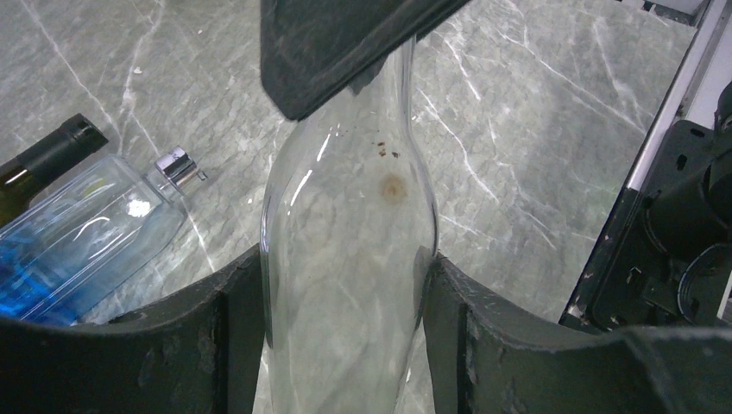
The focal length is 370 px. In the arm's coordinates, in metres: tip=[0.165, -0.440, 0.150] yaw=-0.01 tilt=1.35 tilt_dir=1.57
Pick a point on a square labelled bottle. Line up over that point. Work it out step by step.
Square labelled bottle: pixel (82, 241)
Spot straight below the gripper: (362, 317)
Error right in the picture ≈ -0.183 m
Error up in the picture ≈ 0.036 m
Picture right, in the arm's axes = (cos(yaw), sin(yaw)) = (cos(-0.01), sin(-0.01)) = (1.000, -0.010)
Picture up, in the arm's axes = (-sin(yaw), cos(yaw)) = (0.010, 1.000)
Move = error right · picture right + error up · picture up = -0.183 · (1.000, -0.010) + 0.036 · (0.010, 1.000) = (-0.183, 0.038) m
Target = tip + move = (0.165, -0.440) + (-0.183, 0.038) = (-0.018, -0.402) m
Distance to move = √((-0.183)² + 0.038²) = 0.187 m
Lined up before the move (within 0.02 m)? 0.187 ≥ 0.02, so no
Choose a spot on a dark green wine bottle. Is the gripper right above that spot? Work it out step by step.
Dark green wine bottle: pixel (77, 140)
Spot straight below the gripper: (362, 317)
Error right in the picture ≈ -0.223 m
Error up in the picture ≈ 0.123 m
Picture right, in the arm's axes = (cos(yaw), sin(yaw)) = (cos(-0.01), sin(-0.01)) = (1.000, -0.010)
Picture up, in the arm's axes = (-sin(yaw), cos(yaw)) = (0.010, 1.000)
Move = error right · picture right + error up · picture up = -0.223 · (1.000, -0.010) + 0.123 · (0.010, 1.000) = (-0.222, 0.125) m
Target = tip + move = (0.165, -0.440) + (-0.222, 0.125) = (-0.057, -0.315) m
Distance to move = √((-0.222)² + 0.125²) = 0.255 m
Lined up (within 0.02 m)? 0.255 ≥ 0.02, so no
